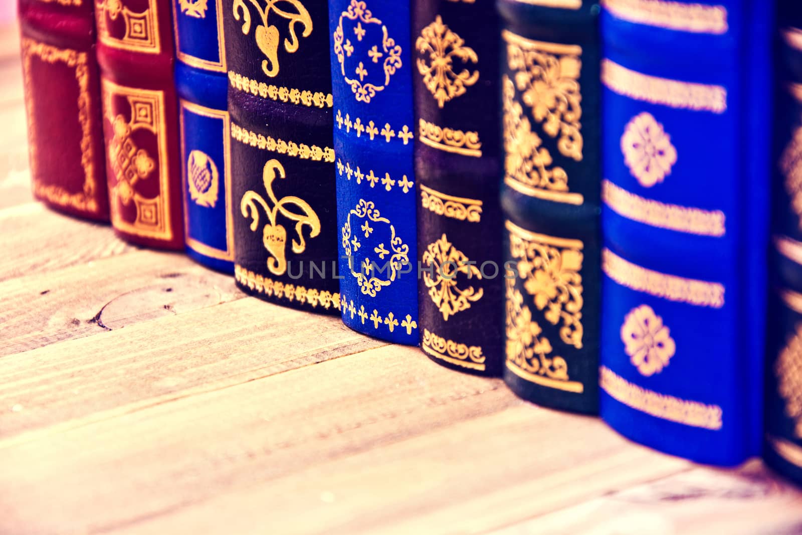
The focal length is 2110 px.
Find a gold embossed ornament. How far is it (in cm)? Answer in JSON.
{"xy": [646, 340], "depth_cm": 47.3}
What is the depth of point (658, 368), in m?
0.474
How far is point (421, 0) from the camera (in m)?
0.486
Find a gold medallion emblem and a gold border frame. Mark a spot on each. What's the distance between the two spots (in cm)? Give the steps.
Gold medallion emblem: at (202, 179), depth ~ 56.4 cm
Gold border frame: at (83, 120), depth ~ 59.1 cm
Offset across the image ~ 4.0 cm
Depth offset = 59.1 - 56.4 = 2.7 cm
Total distance = sqrt(offset across the image**2 + depth offset**2) = sqrt(4.0**2 + 2.7**2) = 4.8 cm
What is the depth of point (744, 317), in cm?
46.5
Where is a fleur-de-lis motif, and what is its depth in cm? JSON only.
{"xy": [272, 212], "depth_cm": 53.8}
